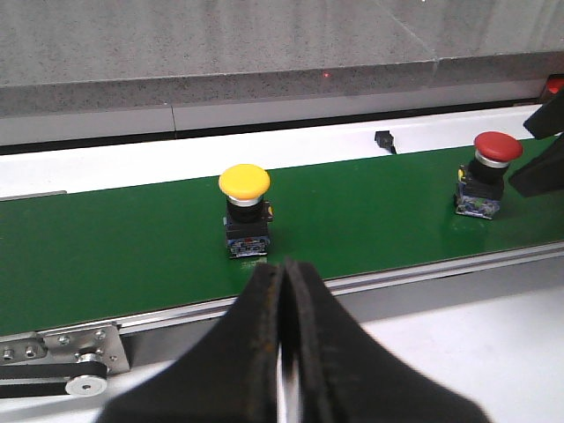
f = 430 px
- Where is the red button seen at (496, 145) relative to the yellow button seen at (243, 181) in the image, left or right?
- Right.
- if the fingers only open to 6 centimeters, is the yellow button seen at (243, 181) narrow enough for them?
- Yes.
